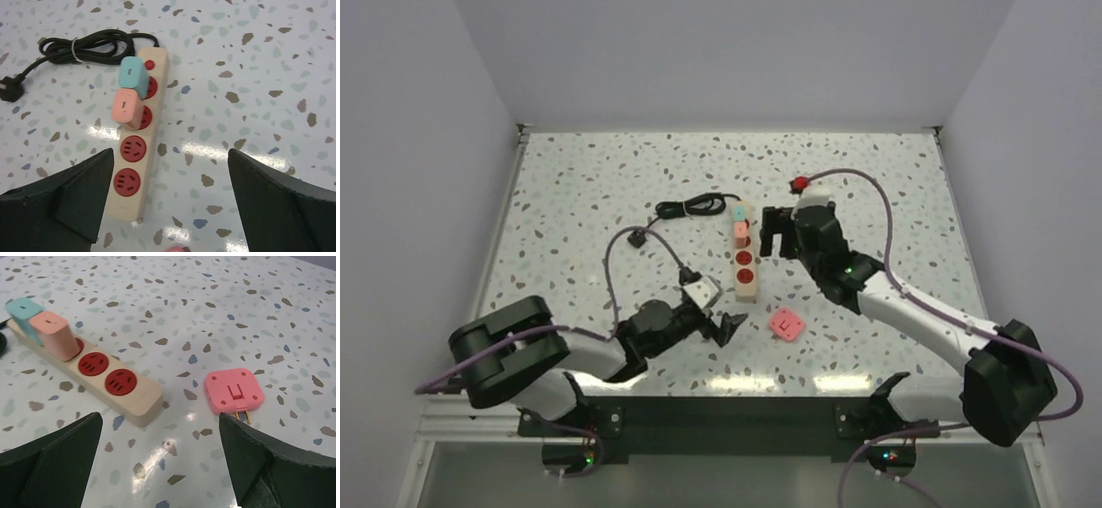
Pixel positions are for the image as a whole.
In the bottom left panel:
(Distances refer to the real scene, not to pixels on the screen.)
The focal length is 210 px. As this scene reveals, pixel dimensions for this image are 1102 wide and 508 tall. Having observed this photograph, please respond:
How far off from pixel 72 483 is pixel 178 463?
130 millimetres

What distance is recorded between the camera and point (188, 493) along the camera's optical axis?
0.654 ft

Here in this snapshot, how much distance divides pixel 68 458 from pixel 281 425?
0.232 metres

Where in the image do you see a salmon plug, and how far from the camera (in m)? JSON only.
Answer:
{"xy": [52, 332], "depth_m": 0.212}

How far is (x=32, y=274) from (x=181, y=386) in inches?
15.52

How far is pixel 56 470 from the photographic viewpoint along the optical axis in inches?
3.45

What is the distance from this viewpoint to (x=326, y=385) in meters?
0.278

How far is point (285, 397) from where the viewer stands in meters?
0.265

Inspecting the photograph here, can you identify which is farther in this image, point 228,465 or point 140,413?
point 140,413

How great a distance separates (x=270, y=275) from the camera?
1.437 feet

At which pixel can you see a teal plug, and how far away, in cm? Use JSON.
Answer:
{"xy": [24, 313], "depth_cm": 22.9}

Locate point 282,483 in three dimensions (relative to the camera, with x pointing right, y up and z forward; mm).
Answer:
(37, -33, 67)

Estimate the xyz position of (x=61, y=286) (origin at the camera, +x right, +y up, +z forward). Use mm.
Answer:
(-210, 186, 387)

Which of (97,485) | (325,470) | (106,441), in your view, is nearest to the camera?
(325,470)

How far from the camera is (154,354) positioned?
0.299m

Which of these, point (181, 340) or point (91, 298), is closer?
point (181, 340)

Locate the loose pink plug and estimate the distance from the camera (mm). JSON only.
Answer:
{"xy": [231, 390], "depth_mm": 249}

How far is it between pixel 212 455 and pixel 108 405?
0.134 metres

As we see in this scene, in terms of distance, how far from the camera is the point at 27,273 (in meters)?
0.407

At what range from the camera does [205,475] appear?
0.685ft
